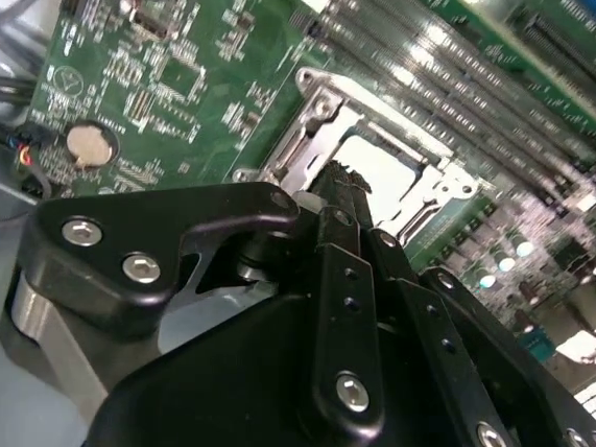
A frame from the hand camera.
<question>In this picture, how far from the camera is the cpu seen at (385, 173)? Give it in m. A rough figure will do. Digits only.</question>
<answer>0.19</answer>
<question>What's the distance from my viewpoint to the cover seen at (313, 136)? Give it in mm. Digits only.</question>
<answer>182</answer>
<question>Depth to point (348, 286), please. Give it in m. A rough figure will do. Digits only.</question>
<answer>0.09</answer>
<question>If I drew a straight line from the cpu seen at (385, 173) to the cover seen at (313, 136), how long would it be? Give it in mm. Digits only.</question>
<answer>37</answer>
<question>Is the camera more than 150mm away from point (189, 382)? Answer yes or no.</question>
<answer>no</answer>
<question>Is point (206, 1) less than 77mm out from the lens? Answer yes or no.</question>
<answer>no</answer>
